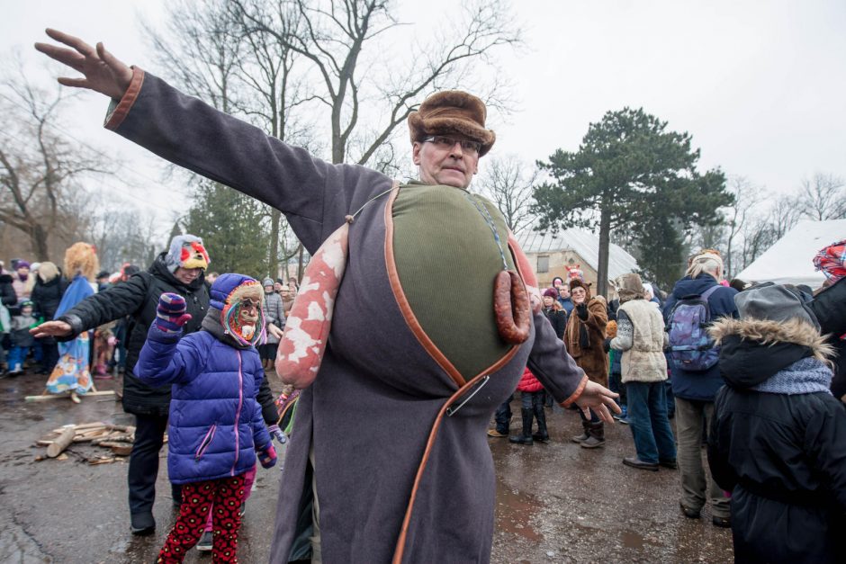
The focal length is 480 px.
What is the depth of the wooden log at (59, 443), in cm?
484.8
